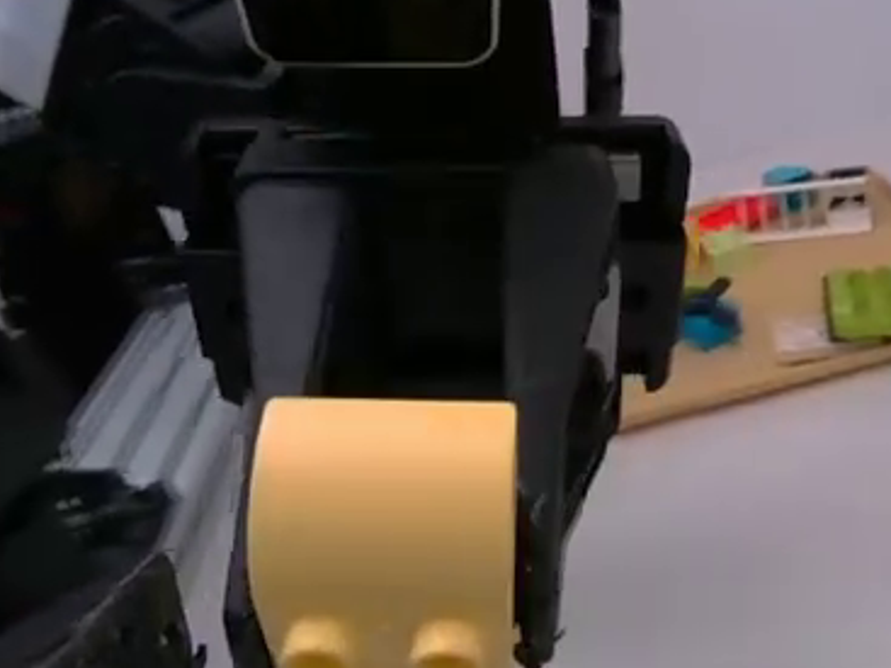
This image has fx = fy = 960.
1. Figure out whether the yellow block lies left or right of the hand. Tell me briefly.
Left.
2. If the hand keeps moving straight where it points, how far until the fingertips are level with the yellow block (centimetres)? Tell me briefly.
Around 1.7cm forward.
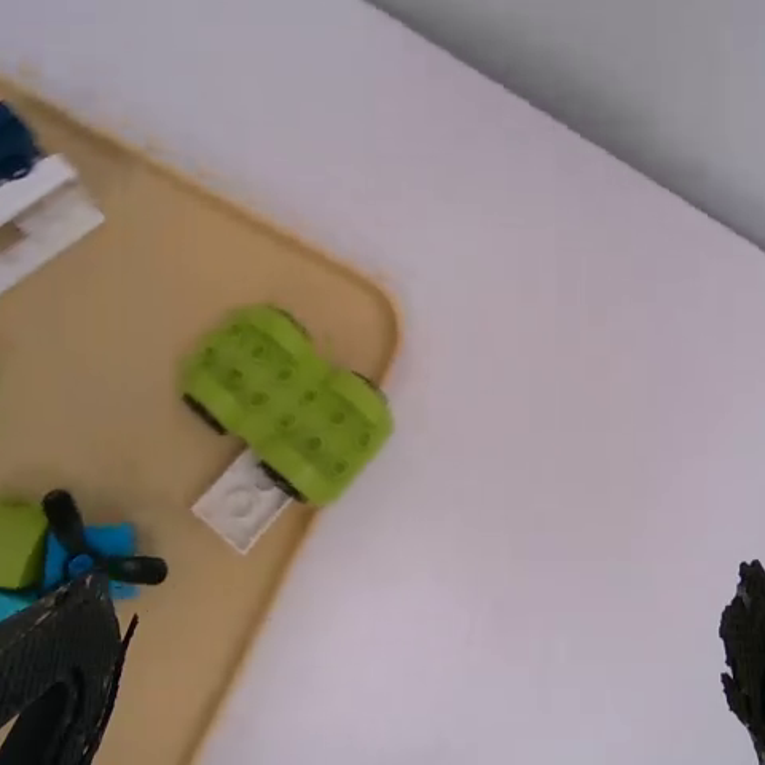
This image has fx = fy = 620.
3. Figure out whether the black propeller lies left or right of the hand. Tell me briefly.
Left.
4. If the hand keeps moving straight where it points, how far until the fingertips are level with the green car (centimetres)? Tell me briefly.
Around 18.3cm forward.
